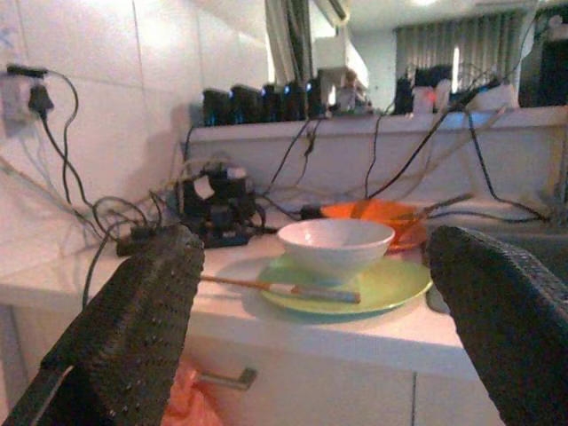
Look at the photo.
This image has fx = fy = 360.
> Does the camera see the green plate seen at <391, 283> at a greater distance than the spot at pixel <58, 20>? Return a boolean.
False
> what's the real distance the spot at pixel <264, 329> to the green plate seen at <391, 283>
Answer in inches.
7.2 inches
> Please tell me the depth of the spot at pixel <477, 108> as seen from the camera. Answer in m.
0.733 meters
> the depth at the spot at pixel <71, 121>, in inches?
27.0 inches
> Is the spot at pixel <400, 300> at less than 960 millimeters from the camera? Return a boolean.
True
